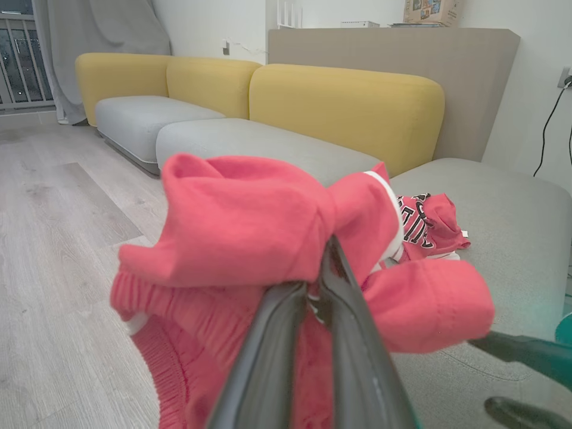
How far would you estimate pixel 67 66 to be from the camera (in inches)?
107.20

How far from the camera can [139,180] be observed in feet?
5.858

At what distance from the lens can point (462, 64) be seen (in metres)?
1.159

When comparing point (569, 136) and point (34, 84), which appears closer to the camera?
point (569, 136)

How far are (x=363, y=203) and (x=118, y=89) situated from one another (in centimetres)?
285.3

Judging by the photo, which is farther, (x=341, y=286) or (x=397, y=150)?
(x=397, y=150)

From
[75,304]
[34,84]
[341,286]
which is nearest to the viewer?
[341,286]

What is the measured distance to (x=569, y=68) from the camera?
3.370 ft

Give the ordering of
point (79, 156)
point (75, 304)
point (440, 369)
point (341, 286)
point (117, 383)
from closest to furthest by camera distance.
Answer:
point (341, 286) → point (440, 369) → point (117, 383) → point (75, 304) → point (79, 156)

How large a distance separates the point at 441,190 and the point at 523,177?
1.578ft

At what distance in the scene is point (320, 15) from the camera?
1.953 m

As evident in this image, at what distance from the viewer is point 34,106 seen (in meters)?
2.922

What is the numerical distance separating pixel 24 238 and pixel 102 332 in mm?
704

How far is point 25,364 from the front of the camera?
766 mm

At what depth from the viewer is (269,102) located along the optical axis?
1765 mm

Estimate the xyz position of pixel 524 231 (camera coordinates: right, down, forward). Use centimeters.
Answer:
(57.7, 4.3, 64.2)

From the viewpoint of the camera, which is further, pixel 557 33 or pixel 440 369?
pixel 557 33

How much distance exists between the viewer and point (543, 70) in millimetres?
1097

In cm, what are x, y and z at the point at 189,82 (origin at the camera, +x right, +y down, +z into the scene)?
(-75.9, -104.3, 235.2)

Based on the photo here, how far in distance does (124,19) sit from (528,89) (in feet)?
10.959

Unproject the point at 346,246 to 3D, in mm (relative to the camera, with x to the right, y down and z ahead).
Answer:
(21, 11, 103)

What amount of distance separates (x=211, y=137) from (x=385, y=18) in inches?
50.24

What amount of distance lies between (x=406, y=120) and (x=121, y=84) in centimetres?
228.2
